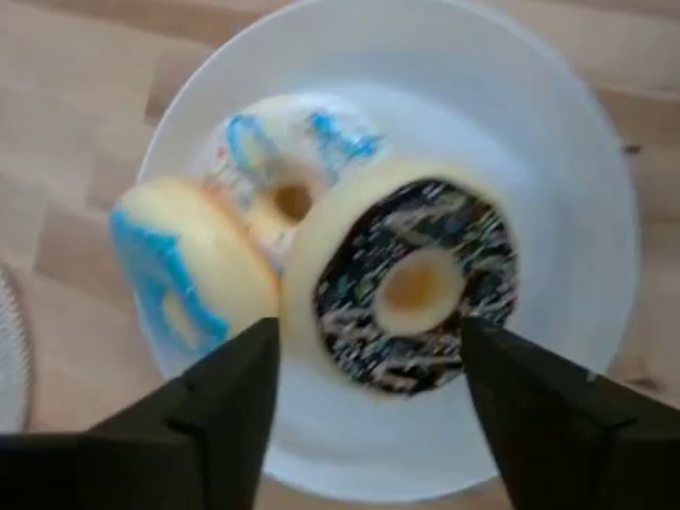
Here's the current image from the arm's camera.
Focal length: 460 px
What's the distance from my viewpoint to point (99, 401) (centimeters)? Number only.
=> 23.3
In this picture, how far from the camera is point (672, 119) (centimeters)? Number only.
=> 17.4
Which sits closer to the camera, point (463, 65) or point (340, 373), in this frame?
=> point (340, 373)
